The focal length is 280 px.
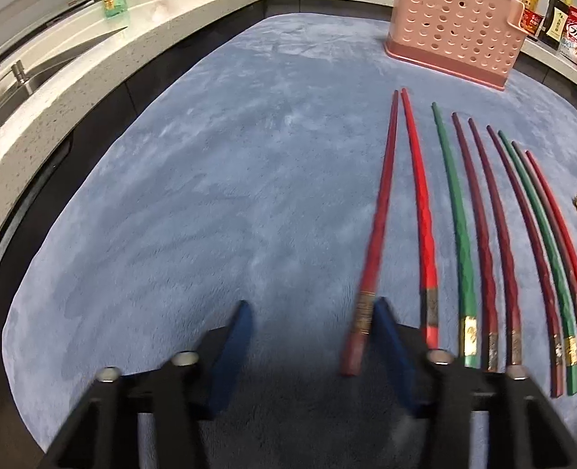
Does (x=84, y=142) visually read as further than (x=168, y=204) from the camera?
Yes

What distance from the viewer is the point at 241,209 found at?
0.506 ft

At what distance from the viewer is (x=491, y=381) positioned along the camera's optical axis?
2.29 inches

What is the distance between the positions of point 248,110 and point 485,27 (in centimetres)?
30.7

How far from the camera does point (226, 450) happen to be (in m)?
0.090

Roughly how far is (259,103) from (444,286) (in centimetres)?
19.4

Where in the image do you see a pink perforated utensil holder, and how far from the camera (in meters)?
(454,25), 0.216 meters

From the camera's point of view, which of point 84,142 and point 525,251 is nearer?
point 525,251

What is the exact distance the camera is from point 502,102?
0.244 metres

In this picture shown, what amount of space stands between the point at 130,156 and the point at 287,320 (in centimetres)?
17.3

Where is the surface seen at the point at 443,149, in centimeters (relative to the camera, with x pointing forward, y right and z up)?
(18.1, 11.7, 6.5)

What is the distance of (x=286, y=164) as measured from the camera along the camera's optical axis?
172mm

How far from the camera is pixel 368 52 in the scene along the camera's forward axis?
0.287 meters

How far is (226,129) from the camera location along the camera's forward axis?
19.5 cm

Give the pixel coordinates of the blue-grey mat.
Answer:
[220, 192]

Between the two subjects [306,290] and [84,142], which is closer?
[306,290]

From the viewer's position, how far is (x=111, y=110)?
248mm

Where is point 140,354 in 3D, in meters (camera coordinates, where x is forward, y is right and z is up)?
(0.113, -0.073, -0.058)

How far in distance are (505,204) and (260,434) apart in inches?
8.17
